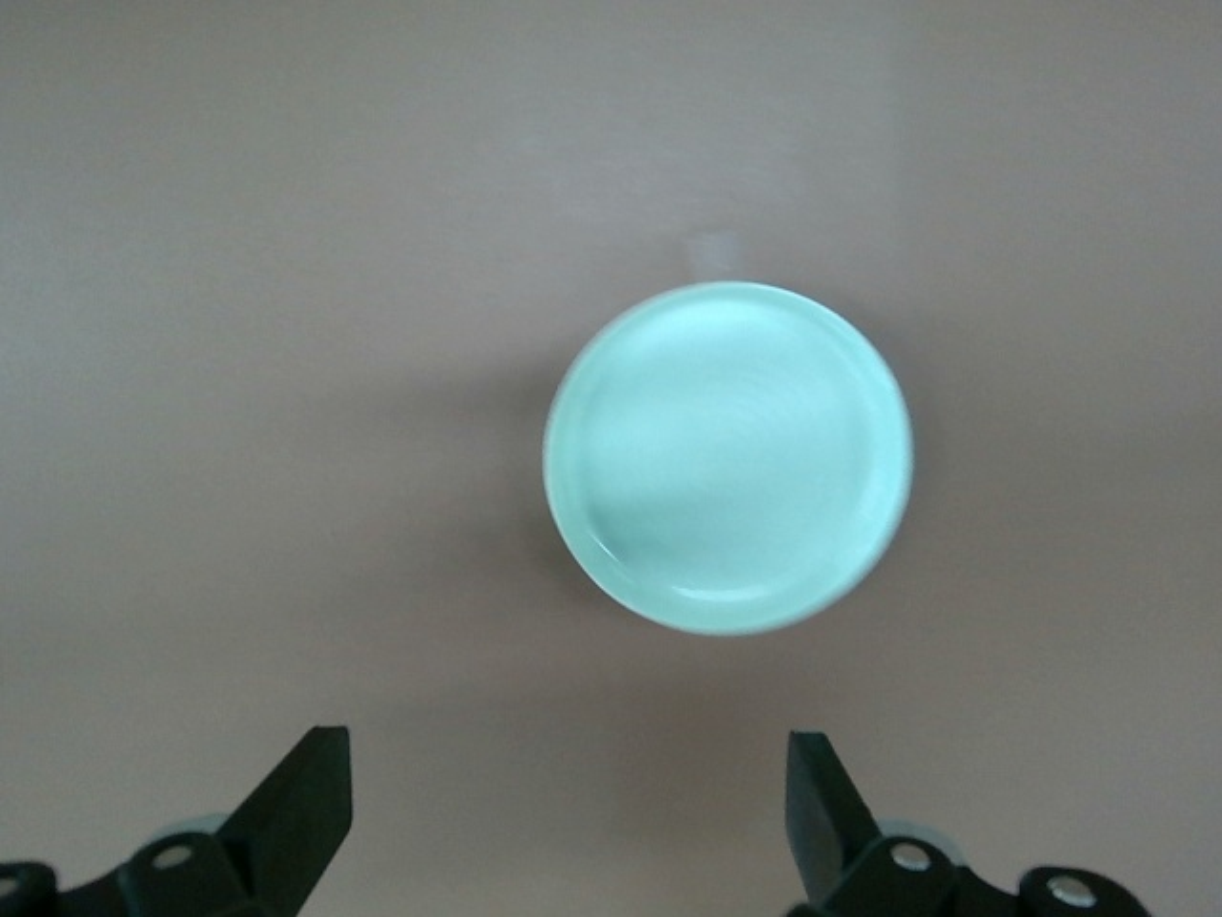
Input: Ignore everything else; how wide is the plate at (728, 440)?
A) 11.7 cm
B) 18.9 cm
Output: B
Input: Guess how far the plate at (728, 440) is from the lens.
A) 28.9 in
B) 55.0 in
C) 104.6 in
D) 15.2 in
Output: D
